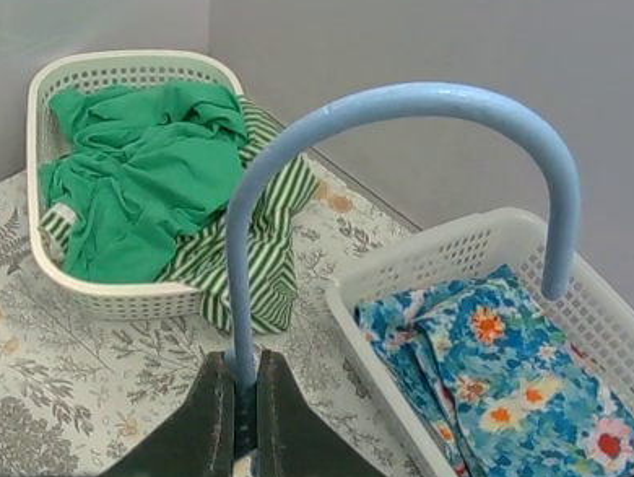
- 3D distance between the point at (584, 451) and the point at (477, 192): 29.9 centimeters
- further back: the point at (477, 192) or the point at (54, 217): the point at (477, 192)
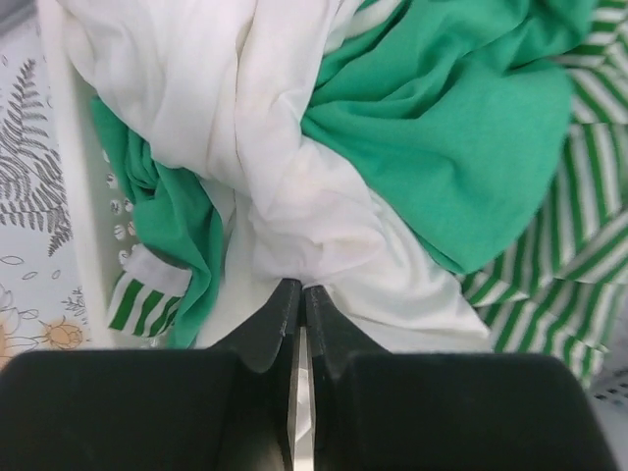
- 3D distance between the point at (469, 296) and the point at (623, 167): 8.8 centimeters
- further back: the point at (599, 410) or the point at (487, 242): the point at (599, 410)
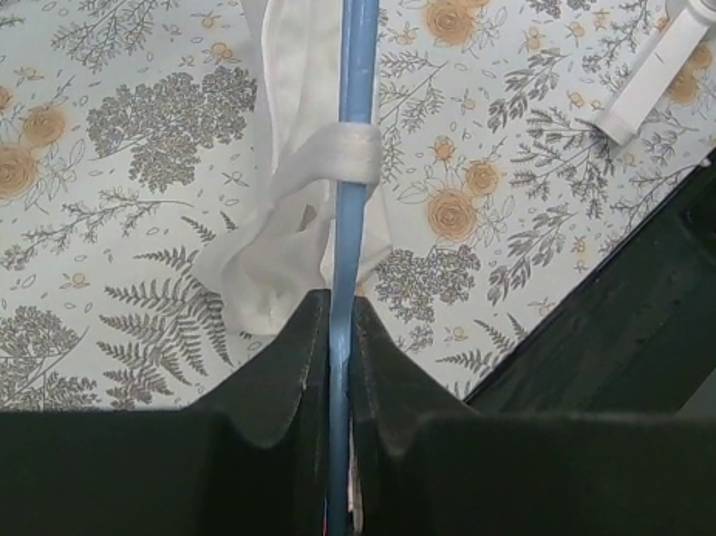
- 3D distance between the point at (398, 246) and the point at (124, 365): 21.3 centimeters
